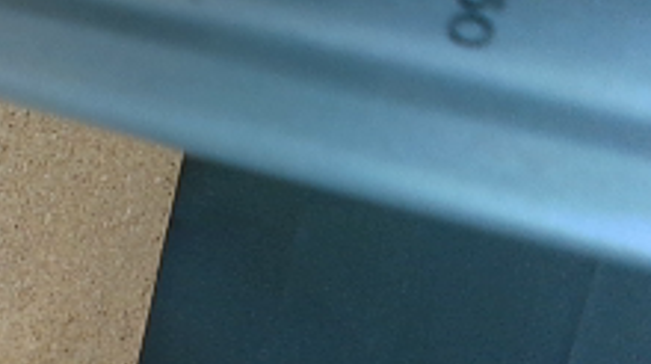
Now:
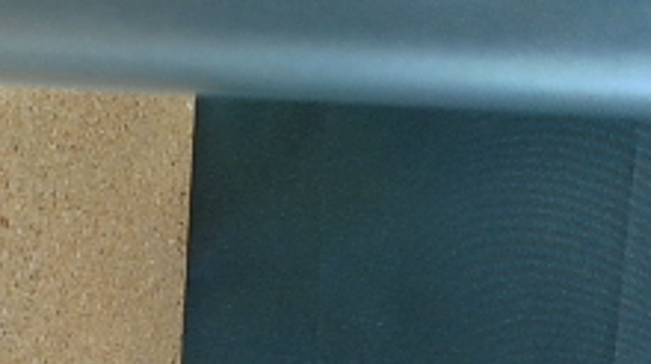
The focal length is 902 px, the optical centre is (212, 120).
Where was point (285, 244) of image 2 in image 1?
[269, 202]
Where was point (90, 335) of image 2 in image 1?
[50, 253]
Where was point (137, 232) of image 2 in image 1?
[119, 164]
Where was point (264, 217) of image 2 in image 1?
[254, 172]
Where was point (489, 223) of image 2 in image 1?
hidden
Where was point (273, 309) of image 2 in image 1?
[247, 262]
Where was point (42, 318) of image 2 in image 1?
out of view
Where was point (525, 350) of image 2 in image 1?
[478, 349]
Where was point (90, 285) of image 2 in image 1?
[57, 206]
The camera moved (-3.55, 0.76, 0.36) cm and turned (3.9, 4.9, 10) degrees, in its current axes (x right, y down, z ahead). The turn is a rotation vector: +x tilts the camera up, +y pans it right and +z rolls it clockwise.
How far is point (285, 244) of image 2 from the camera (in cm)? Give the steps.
Match in image 1: (269, 202)
Lens distortion: small
With the camera's turn undone = (269, 202) rotated by (-3.9, -4.9, -10) degrees = (211, 259)
Parallax in x = 211 - 285 = -74 px
Pixels from centre = 211 - 212 = -1 px
Depth = (focal length * move right - pixels from centre * move ahead) / parallax = (902 * (-3.55) - (-1) * 0.36) / (-74) = (-3202.1 - (-0.36)) / (-74) = -3201.74 / (-74) = 43.3 cm
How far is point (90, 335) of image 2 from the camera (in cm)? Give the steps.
Match in image 1: (50, 253)
Lens distortion: small
With the camera's turn undone = (50, 253) rotated by (-3.9, -4.9, -10) degrees = (-1, 353)
Parallax in x = -1 - 90 = -91 px
Pixels from centre = -1 - 212 = -213 px
Depth = (focal length * move right - pixels from centre * move ahead) / parallax = (902 * (-3.55) - (-213) * 0.36) / (-91) = (-3202.1 - (-76.68)) / (-91) = -3125.42 / (-91) = 34.3 cm
